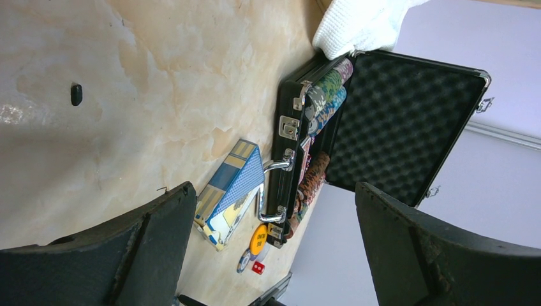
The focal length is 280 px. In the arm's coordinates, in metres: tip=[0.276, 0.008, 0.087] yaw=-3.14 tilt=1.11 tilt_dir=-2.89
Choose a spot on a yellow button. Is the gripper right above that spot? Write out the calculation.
Yellow button: pixel (258, 240)
Going straight down, the gripper lands at: (163, 148)
Gap right in the picture: about 0.128 m
Gap up in the picture: about -0.264 m
Picture right, in the arm's axes = (cos(yaw), sin(yaw)) = (cos(-3.14), sin(-3.14)) = (-1.000, -0.002)
Picture up, in the arm's axes = (-sin(yaw), cos(yaw)) = (0.002, -1.000)
Move = gap right * picture right + gap up * picture up = 0.128 * (-1.000, -0.002) + (-0.264) * (0.002, -1.000) = (-0.129, 0.264) m
New position = tip + move = (0.276, 0.008) + (-0.129, 0.264) = (0.147, 0.272) m
Distance to move = sqrt((-0.129)^2 + 0.264^2) = 0.294 m
Lined up (within 0.02 m)? 0.294 >= 0.02, so no
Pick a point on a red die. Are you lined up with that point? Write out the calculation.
Red die: pixel (258, 268)
Going straight down, the gripper lands at: (163, 148)
Gap right in the picture: about 0.127 m
Gap up in the picture: about -0.344 m
Picture right, in the arm's axes = (cos(yaw), sin(yaw)) = (cos(-3.14), sin(-3.14)) = (-1.000, -0.002)
Picture up, in the arm's axes = (-sin(yaw), cos(yaw)) = (0.002, -1.000)
Move = gap right * picture right + gap up * picture up = 0.127 * (-1.000, -0.002) + (-0.344) * (0.002, -1.000) = (-0.128, 0.344) m
New position = tip + move = (0.276, 0.008) + (-0.128, 0.344) = (0.148, 0.352) m
Distance to move = sqrt((-0.128)^2 + 0.344^2) = 0.367 m
Lined up (within 0.02 m)? 0.367 >= 0.02, so no
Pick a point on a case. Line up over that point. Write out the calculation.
Case: pixel (388, 137)
Going straight down, the gripper lands at: (163, 148)
Gap right in the picture: about 0.392 m
Gap up in the picture: about -0.184 m, after correcting for the viewing angle (in raw pixels, the point is above the landing spot)
Picture right, in the arm's axes = (cos(yaw), sin(yaw)) = (cos(-3.14), sin(-3.14)) = (-1.000, -0.002)
Picture up, in the arm's axes = (-sin(yaw), cos(yaw)) = (0.002, -1.000)
Move = gap right * picture right + gap up * picture up = 0.392 * (-1.000, -0.002) + (-0.184) * (0.002, -1.000) = (-0.392, 0.183) m
New position = tip + move = (0.276, 0.008) + (-0.392, 0.183) = (-0.116, 0.191) m
Distance to move = sqrt((-0.392)^2 + 0.183^2) = 0.433 m
Lined up before moving (within 0.02 m)? 0.433 >= 0.02, so no
